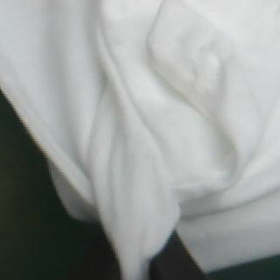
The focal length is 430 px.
<question>What's the depth of the T-shirt at <132, 236> in this frame? Report lengths in millimeters. Just the number.</question>
<answer>100</answer>
<question>What's the depth of the point at <147, 241> in this frame? Report lengths in millimeters. Just the number.</question>
<answer>100</answer>
<question>What's the depth of the point at <162, 234> in this frame? Report lengths in millimeters. Just the number.</question>
<answer>102</answer>
<question>What's the depth of the point at <274, 182> in this frame? Report lengths in millimeters. Just the number.</question>
<answer>151</answer>
